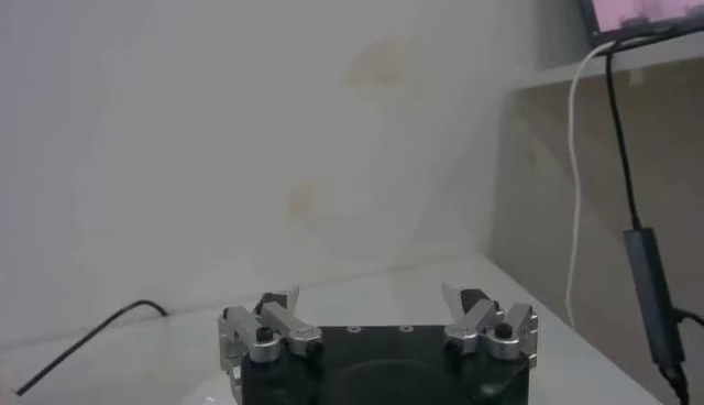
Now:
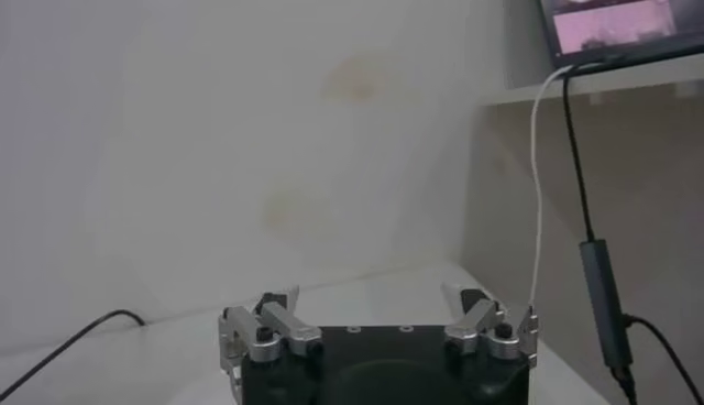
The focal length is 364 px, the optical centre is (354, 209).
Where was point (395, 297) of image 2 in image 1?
[420, 291]
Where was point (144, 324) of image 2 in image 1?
[166, 314]
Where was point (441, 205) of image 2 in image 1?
[468, 196]
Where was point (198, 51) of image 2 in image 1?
[219, 39]
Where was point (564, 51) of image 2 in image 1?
[602, 28]
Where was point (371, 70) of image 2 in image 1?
[394, 56]
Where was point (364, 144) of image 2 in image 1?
[388, 133]
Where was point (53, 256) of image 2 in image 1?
[79, 246]
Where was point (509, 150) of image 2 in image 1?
[540, 138]
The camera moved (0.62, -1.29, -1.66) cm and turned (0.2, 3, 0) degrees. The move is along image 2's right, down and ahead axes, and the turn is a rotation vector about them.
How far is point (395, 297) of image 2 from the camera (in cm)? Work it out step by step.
In image 1: (420, 291)
Lens distortion: small
With the camera's turn undone = (420, 291) rotated by (-0.2, -3, 0) degrees = (401, 292)
Parallax in x = 401 - 395 = 6 px, too small to triangulate
Depth by eye ≈ 53.7 cm
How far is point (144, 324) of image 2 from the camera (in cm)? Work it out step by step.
In image 1: (166, 314)
Lens distortion: small
With the camera's turn undone = (166, 314) rotated by (-0.2, -3, 0) degrees = (141, 318)
Parallax in y = 318 - 324 = -6 px, too small to triangulate
Depth by eye ≈ 59.1 cm
